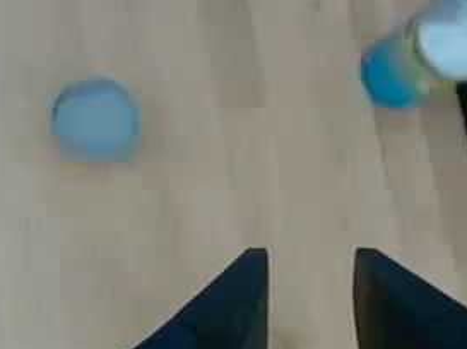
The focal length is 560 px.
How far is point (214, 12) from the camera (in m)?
0.475
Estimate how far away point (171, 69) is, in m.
0.458
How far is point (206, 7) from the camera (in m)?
0.474
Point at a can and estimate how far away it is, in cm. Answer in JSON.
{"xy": [435, 52], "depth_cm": 40.7}
